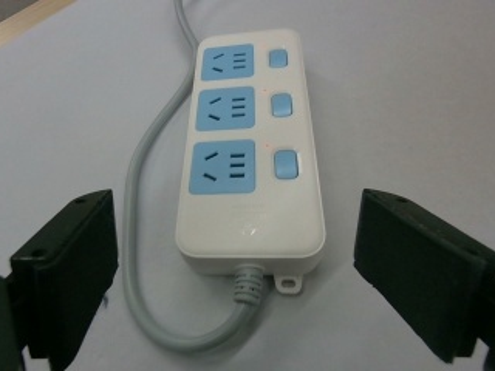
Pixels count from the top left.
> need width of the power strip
71 mm
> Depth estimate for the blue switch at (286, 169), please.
174 mm
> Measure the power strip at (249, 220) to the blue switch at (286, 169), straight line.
34 mm
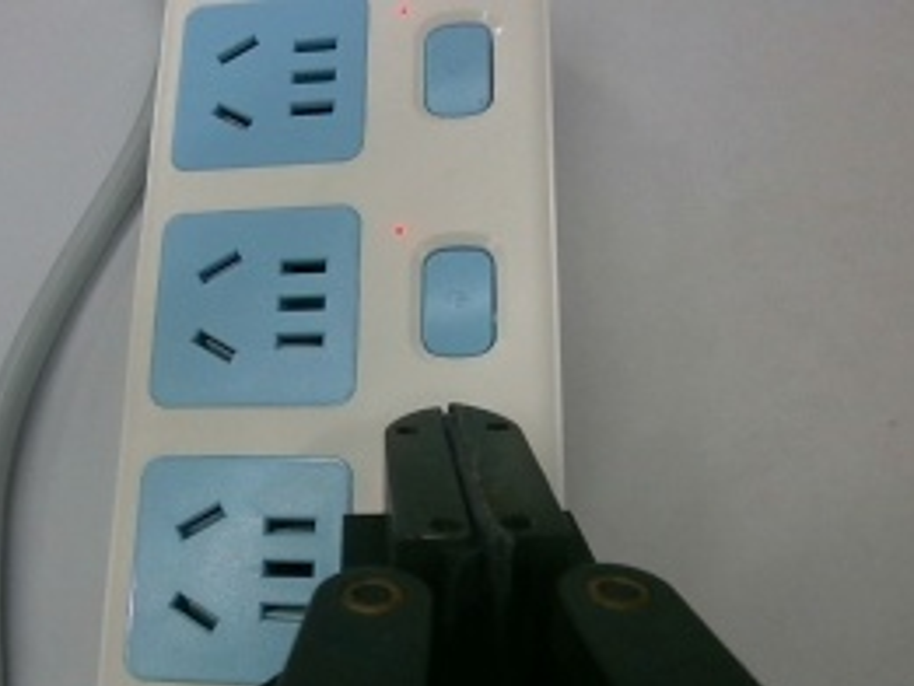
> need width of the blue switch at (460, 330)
11 mm
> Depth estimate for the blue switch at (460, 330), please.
121 mm
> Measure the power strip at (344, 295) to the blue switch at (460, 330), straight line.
20 mm
